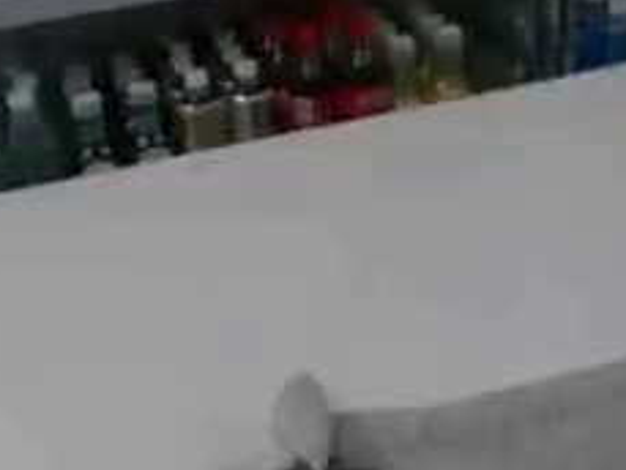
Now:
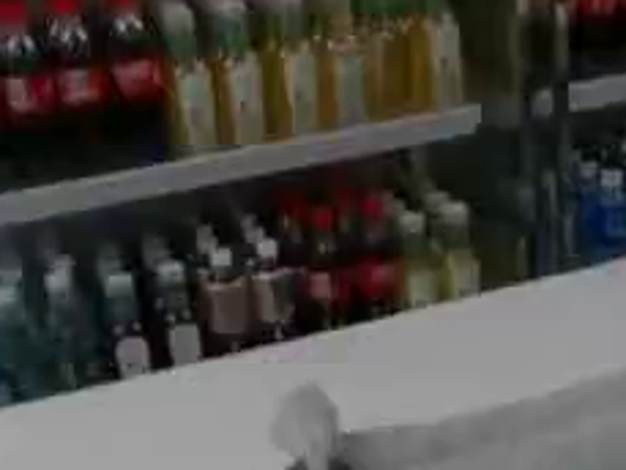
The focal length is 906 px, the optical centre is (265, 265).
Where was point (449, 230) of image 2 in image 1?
[441, 56]
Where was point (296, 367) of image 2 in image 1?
[261, 175]
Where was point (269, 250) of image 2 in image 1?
[248, 71]
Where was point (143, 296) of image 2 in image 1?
[113, 118]
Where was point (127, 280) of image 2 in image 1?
[95, 100]
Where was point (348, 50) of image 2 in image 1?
out of view
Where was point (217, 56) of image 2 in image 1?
out of view
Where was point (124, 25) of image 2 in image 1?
out of view
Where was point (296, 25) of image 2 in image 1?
out of view
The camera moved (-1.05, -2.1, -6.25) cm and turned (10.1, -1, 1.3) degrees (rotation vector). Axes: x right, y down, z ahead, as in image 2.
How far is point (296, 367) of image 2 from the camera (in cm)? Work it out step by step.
In image 1: (261, 175)
Lens distortion: small
Corrected for the turn = (261, 175) rotated by (-10.1, 1, -1.3) degrees = (277, 335)
Disparity in y = 335 - 367 = -32 px
Pixels from centre = 335 - 265 = 70 px
Depth = (focal length × move down - pixels from centre × move ahead) / disparity = (906 × (-2.1) - 70 × (-6.25)) / (-32) = (-1902.6 - (-437.5)) / (-32) = -1465.1 / (-32) = 45.8 cm
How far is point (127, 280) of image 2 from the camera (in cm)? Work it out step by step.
In image 1: (95, 100)
Lens distortion: small
Corrected for the turn = (95, 100) rotated by (-10.1, 1, -1.3) degrees = (112, 265)
Disparity in x = 112 - 127 = -15 px
Pixels from centre = 112 - 265 = -153 px
Depth = (focal length × move right - pixels from centre × move ahead) / disparity = (906 × (-1.05) - (-153) × (-6.25)) / (-15) = (-951.3 - 956.25) / (-15) = -1907.55 / (-15) = 127.2 cm
